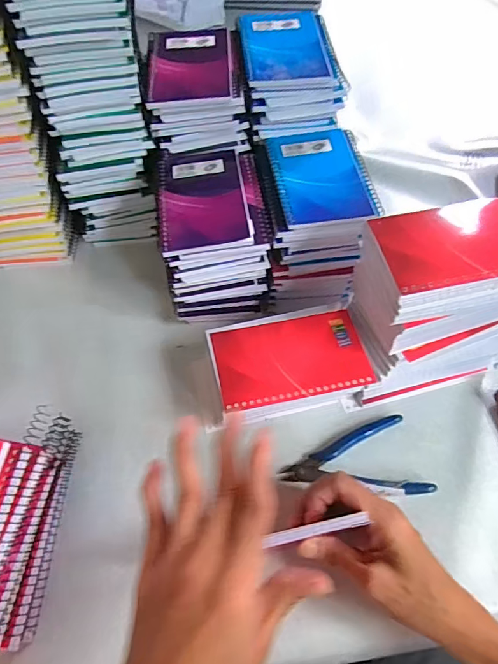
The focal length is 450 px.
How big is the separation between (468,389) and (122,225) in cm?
41.6

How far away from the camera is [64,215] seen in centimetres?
52.2

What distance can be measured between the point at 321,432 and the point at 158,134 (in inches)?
13.02

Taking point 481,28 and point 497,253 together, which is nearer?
point 497,253

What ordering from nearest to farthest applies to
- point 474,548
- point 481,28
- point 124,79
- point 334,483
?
point 334,483 → point 474,548 → point 124,79 → point 481,28

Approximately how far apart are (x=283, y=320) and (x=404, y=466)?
0.167 meters

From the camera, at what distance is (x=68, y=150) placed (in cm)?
45.2

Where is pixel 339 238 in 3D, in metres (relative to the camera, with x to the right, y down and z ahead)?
(0.081, -0.084, 0.410)

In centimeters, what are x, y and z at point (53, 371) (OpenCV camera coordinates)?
(-19.9, 4.0, 46.2)

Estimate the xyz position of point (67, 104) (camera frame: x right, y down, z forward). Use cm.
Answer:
(-16.6, -20.8, 41.6)

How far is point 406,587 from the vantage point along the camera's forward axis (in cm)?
29.3

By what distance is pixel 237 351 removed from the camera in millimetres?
404

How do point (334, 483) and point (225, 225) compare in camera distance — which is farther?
point (225, 225)

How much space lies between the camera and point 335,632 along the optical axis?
343 millimetres

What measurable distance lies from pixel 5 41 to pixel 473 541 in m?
0.550

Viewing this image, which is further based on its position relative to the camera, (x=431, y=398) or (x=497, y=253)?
(x=431, y=398)

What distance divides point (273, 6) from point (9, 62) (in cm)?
67.5

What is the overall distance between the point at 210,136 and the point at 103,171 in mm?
122

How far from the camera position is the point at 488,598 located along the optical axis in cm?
34.5

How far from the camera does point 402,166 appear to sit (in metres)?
0.607

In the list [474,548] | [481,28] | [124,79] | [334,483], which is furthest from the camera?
[481,28]

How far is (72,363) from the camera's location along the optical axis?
1.541ft

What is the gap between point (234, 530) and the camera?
247mm
